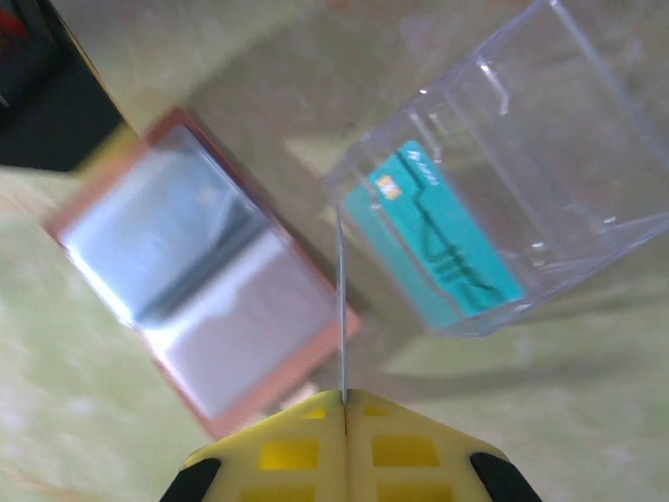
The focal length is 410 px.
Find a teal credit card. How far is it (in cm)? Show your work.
Position in the image: (433, 246)
Edges: (376, 170), (480, 313)
Apparent size = √((480 - 376)² + (313 - 170)²) = 177 px
Physical size ≈ 8.5 cm
Depth = focal length × physical size / apparent size = 410 × 8.5 / 177 = 19.7 cm
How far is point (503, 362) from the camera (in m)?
0.225
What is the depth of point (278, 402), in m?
0.227
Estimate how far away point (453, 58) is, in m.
0.220
